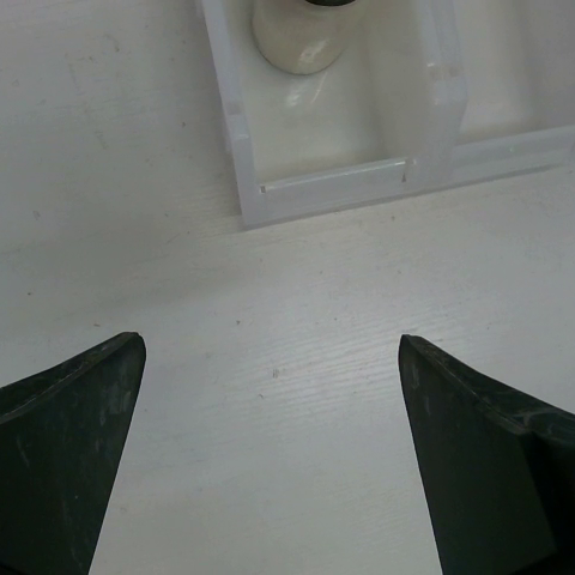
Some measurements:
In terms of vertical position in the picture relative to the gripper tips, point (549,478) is further down.
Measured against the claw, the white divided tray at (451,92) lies right.
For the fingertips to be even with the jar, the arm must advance 8 inches.
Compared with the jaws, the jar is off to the right.
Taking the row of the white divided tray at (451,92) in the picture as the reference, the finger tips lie below it.
